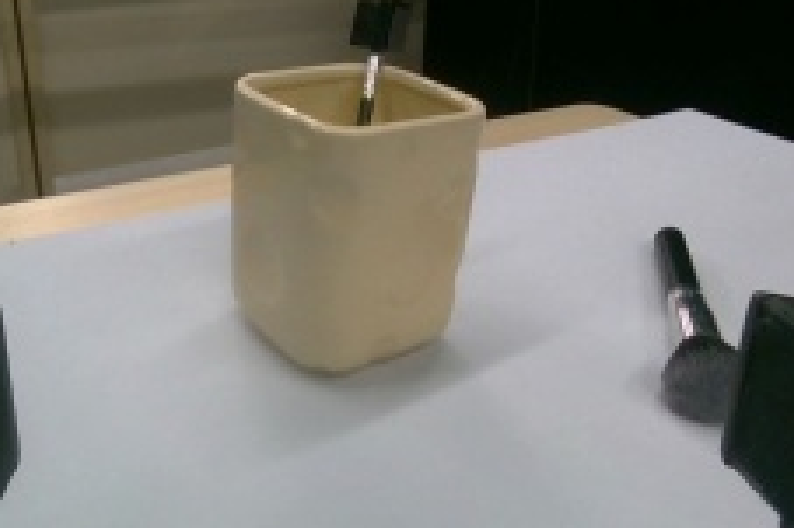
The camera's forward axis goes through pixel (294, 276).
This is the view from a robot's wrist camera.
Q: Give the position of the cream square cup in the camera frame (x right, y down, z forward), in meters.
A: (0.020, -0.021, 0.275)
